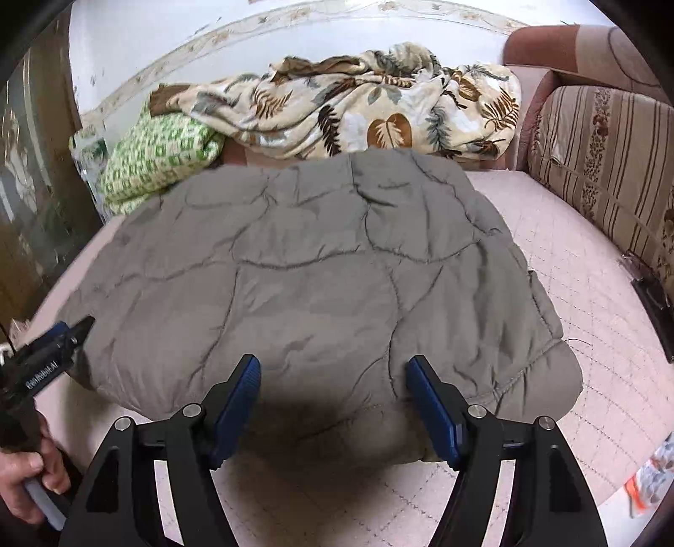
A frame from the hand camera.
[request] how much behind pixel (485, 424) is pixel (513, 406)
[reply] approx. 0.032 metres
[request] which one closer to camera, pixel (197, 290) or pixel (183, 138)?
[reply] pixel (197, 290)
[request] Tell me the distance between pixel (493, 369) and pixel (513, 406).
[reply] approx. 0.024 metres
[request] Distance of pixel (485, 424) relative to pixel (183, 138)?
[reply] approx. 0.736 metres
[request] how far is pixel (177, 119) from pixel (520, 295) in real life
[reply] approx. 0.802 metres
[request] Which is nearest the camera out of pixel (520, 295) and pixel (177, 119)?
[reply] pixel (520, 295)
[request] how far away is pixel (493, 369) from the camera in this shot
[reply] approx. 0.102 metres
